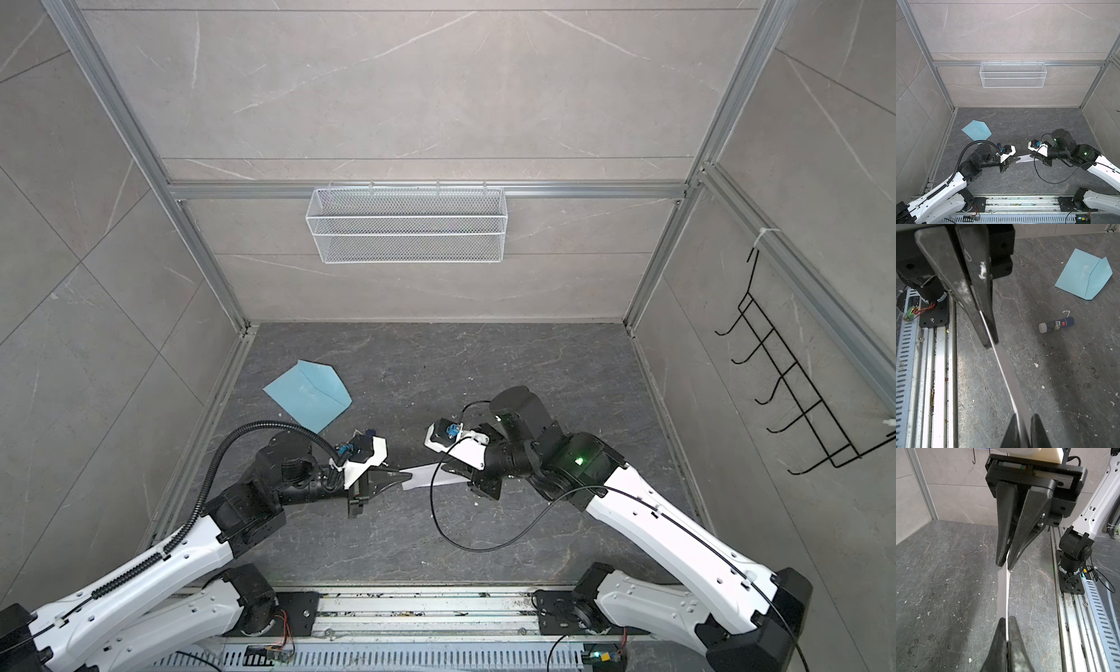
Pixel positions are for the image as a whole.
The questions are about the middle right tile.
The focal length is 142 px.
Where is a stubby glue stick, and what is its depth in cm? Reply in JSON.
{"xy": [1056, 324], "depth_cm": 38.6}
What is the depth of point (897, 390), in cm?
31.2
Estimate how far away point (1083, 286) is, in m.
0.479
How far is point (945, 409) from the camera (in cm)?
30.7
